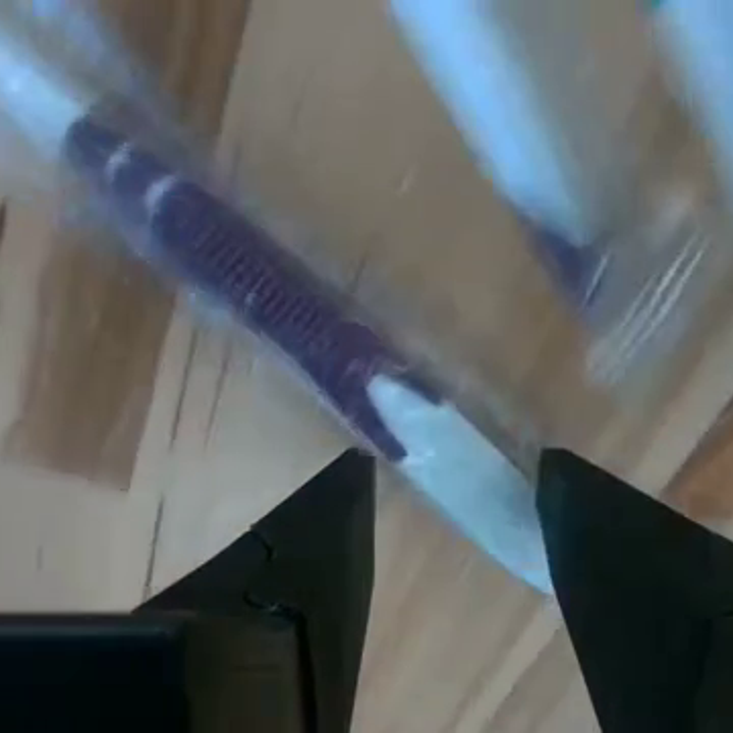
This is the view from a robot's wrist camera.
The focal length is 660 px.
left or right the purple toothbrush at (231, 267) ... left
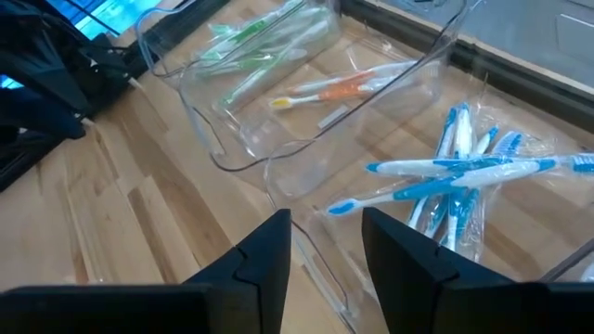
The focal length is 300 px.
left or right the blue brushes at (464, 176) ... right
